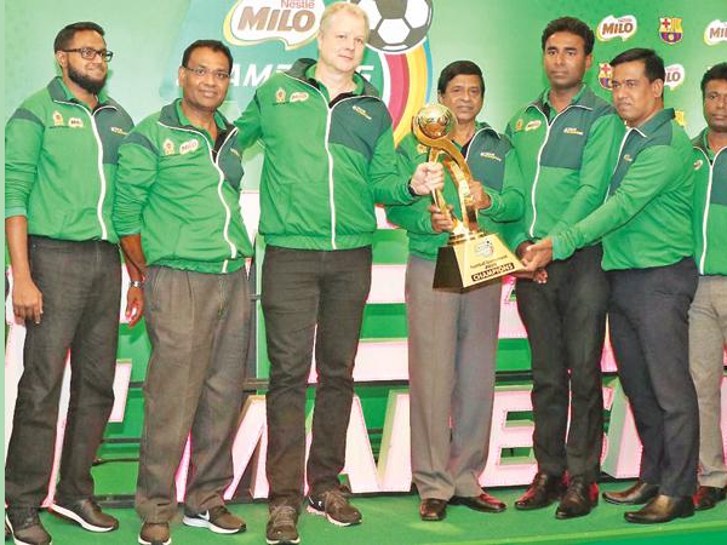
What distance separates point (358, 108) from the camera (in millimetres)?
3686

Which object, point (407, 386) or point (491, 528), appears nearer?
point (491, 528)

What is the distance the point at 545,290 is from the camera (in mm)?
3866

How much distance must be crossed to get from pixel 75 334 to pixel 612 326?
2.13m

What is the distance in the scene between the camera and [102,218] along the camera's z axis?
3556mm

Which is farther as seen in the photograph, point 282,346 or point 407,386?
point 407,386

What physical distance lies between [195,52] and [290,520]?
1750mm

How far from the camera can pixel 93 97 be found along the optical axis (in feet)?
12.0

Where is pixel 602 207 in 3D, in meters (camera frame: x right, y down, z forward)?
(0.93, -0.25, 3.72)

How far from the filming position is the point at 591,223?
3694 mm

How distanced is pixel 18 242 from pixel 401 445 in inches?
72.6

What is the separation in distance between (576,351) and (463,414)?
52cm

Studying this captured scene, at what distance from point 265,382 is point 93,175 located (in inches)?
49.9

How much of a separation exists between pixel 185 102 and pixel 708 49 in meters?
2.91

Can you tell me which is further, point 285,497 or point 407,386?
point 407,386

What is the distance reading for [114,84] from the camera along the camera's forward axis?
443cm

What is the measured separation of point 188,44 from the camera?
444 cm

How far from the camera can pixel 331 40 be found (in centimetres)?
361

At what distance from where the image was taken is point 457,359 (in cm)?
390

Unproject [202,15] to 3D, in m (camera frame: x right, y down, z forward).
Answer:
(-0.74, -1.19, 4.46)

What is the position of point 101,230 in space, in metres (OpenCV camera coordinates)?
(-0.96, -0.15, 3.55)
